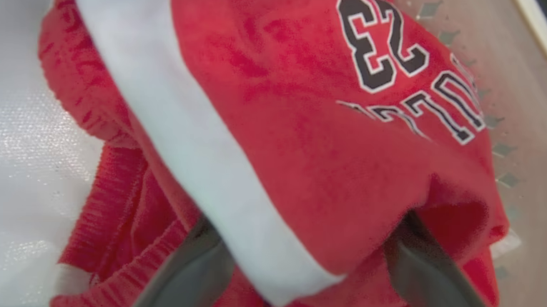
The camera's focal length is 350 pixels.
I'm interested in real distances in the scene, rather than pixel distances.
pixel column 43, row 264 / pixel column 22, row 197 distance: 3cm
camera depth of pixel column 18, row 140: 14cm
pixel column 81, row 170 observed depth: 15cm
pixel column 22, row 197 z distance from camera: 14cm
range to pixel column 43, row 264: 14cm
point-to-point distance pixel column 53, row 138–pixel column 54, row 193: 2cm
